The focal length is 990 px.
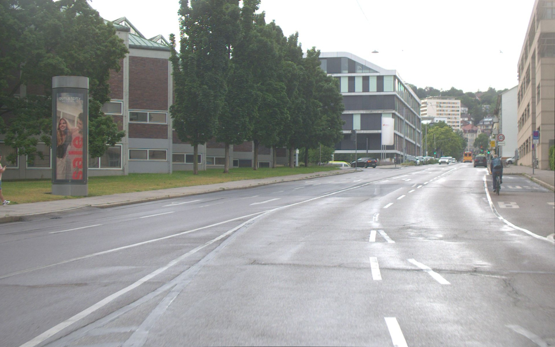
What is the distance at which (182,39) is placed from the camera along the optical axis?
70.3 metres

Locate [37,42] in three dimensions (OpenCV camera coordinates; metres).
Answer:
(-12.15, -6.42, 50.41)

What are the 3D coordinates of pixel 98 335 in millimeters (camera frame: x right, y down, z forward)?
(-1559, 1442, 8696)

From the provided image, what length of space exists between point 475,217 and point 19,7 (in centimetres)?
3825

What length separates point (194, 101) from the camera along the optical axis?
69793 mm

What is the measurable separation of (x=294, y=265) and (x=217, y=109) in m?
55.8

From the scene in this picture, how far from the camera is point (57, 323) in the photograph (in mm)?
9298

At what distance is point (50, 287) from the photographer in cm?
1208

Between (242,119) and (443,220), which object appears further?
(242,119)

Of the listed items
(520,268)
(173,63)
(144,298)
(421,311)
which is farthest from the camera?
(173,63)

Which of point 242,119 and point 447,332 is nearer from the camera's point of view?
point 447,332

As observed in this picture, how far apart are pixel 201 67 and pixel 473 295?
5938cm

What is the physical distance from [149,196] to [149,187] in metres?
7.11

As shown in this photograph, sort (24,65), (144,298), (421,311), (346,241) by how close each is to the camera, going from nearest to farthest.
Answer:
(421,311)
(144,298)
(346,241)
(24,65)

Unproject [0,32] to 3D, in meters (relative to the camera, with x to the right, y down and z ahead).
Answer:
(-16.04, -7.93, 57.66)

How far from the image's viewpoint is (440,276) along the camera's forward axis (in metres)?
12.9

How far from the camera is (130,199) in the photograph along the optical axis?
36421 mm

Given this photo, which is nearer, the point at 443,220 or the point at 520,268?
the point at 520,268

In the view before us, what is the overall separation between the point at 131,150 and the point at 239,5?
1383cm

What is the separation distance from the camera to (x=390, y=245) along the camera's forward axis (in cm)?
1728

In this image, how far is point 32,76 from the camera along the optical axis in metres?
56.8

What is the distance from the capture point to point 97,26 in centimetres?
5411

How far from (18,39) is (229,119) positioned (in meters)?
29.8
